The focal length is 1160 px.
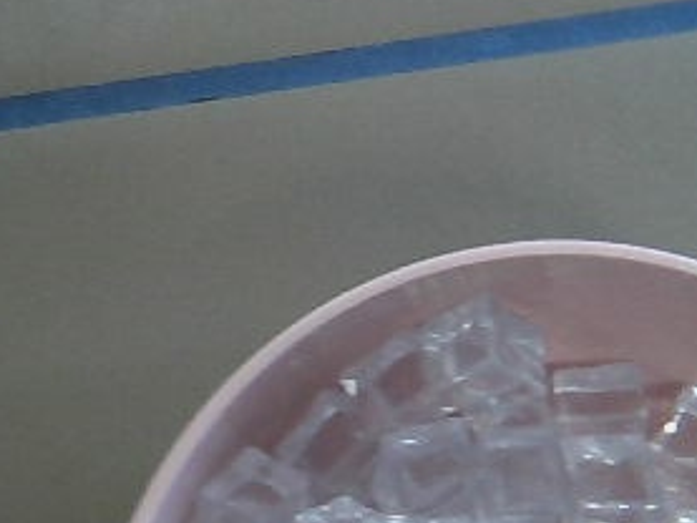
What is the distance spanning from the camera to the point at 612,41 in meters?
0.385

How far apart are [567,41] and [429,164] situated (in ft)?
0.193

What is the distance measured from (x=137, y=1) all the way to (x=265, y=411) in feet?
0.473

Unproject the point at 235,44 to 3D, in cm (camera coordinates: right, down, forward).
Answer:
(-3.5, -6.7, 36.3)

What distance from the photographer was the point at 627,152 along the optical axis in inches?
14.95

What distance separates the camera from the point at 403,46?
37.3 centimetres

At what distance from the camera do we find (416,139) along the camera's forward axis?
0.368 m

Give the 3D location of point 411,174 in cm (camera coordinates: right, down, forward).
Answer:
(1.9, -2.6, 36.6)

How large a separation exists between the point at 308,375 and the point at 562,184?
0.126m

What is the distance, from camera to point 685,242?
37.8cm

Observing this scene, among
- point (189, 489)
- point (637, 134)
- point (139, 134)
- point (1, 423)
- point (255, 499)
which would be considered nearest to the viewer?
point (189, 489)

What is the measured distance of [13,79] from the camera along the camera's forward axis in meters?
0.350

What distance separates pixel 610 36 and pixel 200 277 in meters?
0.149

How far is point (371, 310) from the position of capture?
10.47 inches

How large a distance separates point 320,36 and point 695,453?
0.538 ft

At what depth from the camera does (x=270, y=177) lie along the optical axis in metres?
0.359

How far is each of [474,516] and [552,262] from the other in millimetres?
71

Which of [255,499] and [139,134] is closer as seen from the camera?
[255,499]

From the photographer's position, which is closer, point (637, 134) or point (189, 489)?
point (189, 489)

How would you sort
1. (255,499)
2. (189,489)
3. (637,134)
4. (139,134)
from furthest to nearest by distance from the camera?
(637,134), (139,134), (255,499), (189,489)

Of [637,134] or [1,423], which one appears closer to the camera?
[1,423]

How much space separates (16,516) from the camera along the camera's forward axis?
0.329 metres

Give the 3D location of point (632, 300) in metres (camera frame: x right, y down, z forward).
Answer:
(0.066, 0.010, 0.289)
